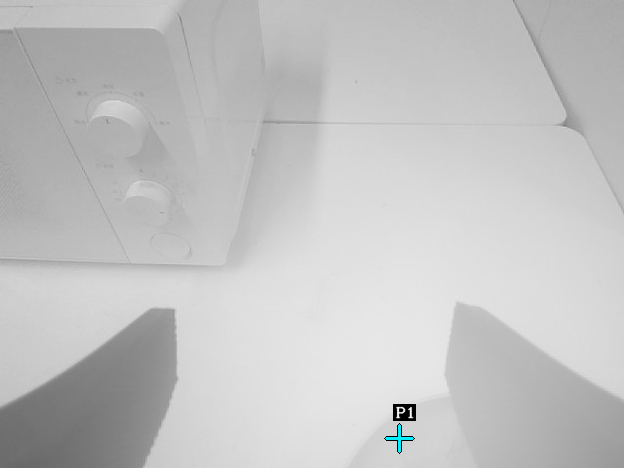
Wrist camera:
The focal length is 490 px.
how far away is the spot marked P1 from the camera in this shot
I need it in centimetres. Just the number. 35.6
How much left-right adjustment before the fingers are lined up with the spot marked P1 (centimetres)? right: 6.7
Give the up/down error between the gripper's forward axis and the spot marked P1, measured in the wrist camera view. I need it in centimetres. down: 20.6
